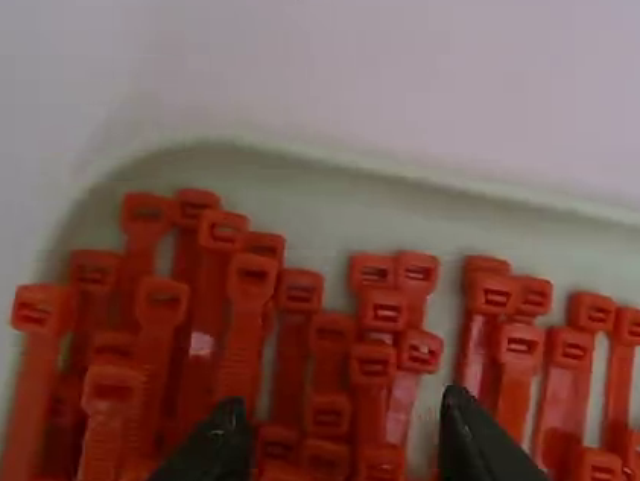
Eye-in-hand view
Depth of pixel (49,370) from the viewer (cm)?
~10.7 cm
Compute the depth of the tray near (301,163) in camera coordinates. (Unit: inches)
~5.0 in
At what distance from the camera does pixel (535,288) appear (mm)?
~130 mm
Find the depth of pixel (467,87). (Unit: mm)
~139 mm
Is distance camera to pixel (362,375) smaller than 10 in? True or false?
True
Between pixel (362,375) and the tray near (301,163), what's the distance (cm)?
~4.6 cm
